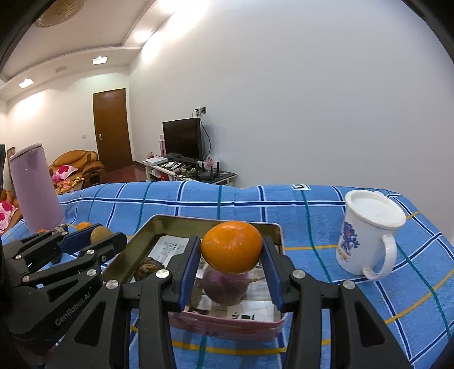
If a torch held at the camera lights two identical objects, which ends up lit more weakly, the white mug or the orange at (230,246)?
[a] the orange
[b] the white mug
b
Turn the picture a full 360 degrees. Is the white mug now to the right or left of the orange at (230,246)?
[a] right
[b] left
a
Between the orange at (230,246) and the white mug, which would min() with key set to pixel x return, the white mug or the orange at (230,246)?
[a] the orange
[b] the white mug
a
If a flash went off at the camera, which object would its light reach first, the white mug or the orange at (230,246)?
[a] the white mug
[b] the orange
b
